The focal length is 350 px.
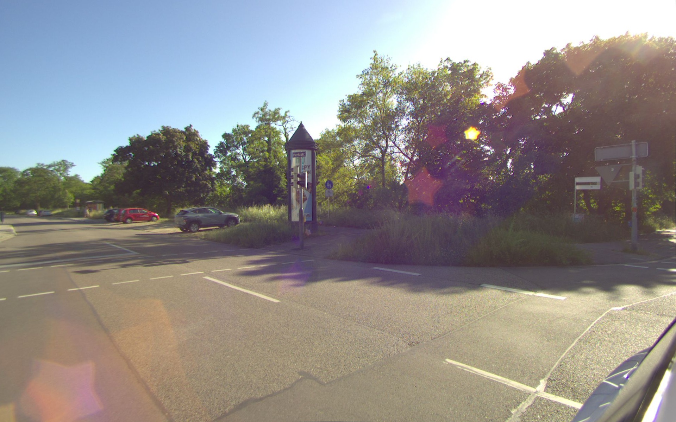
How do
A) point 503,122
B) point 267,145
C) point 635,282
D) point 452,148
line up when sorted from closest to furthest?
point 635,282 → point 503,122 → point 452,148 → point 267,145

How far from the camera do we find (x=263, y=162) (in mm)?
35508

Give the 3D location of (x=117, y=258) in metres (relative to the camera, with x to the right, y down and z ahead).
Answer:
(-6.62, 1.52, 10.72)

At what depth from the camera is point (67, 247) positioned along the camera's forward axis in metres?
13.9

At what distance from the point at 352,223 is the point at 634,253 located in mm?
12640

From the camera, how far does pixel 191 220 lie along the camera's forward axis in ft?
75.4

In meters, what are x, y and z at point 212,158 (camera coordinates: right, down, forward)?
(-17.03, -6.52, 49.16)

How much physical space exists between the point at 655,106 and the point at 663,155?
2631 mm

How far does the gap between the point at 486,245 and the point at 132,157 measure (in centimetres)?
4510

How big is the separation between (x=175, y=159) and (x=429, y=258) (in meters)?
43.8

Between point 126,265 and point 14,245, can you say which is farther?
point 14,245

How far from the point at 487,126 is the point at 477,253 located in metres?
13.3

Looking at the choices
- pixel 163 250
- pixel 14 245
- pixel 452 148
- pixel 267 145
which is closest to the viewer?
pixel 163 250

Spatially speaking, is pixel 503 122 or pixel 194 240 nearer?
pixel 194 240

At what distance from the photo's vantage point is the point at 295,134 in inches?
682

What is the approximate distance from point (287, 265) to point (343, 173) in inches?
716

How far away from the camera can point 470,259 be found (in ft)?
31.7

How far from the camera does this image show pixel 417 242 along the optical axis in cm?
1033

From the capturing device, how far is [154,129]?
45810mm

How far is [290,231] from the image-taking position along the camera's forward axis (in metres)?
15.5

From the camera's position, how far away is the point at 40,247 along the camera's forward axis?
1461 centimetres

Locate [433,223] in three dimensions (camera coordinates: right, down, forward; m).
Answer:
(3.43, 0.56, 12.00)

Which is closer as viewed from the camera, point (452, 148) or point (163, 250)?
point (163, 250)
